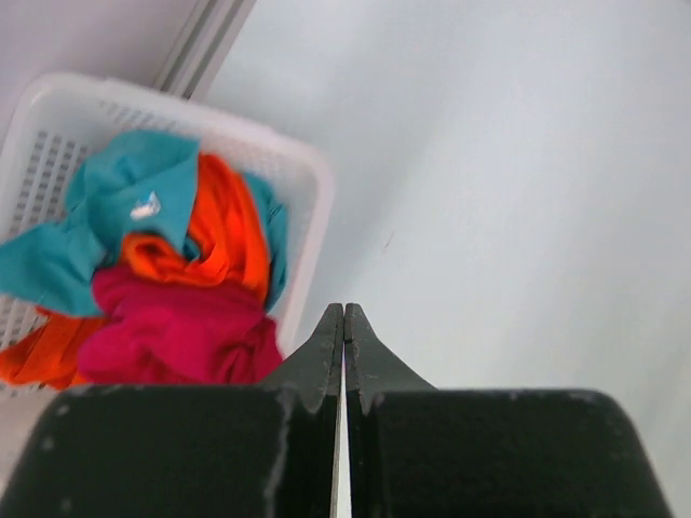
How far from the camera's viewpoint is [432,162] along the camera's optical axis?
0.448m

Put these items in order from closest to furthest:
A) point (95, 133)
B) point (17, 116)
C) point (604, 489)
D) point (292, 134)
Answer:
1. point (604, 489)
2. point (17, 116)
3. point (95, 133)
4. point (292, 134)

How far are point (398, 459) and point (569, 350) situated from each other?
0.498 meters

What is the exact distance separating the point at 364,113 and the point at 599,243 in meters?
0.292

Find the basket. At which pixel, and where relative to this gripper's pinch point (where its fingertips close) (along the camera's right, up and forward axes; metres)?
(315, 194), offset (-0.026, 0.073, 0.197)

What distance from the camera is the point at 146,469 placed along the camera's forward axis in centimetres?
3.1

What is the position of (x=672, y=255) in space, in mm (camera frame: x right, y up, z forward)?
(357, 8, 462)

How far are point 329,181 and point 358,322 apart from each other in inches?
9.33

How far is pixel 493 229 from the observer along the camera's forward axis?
45.3 centimetres

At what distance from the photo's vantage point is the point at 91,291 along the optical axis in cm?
35.3

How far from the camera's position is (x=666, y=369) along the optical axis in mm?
467

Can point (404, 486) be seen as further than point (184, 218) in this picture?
No

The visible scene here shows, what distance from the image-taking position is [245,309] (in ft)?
1.185

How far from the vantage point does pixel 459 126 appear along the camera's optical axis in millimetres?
448

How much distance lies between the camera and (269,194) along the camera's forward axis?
40.1 centimetres

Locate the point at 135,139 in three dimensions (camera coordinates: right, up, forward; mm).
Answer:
(-182, 105, 357)

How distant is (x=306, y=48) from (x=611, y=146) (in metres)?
0.346

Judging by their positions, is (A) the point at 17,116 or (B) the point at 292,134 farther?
(B) the point at 292,134
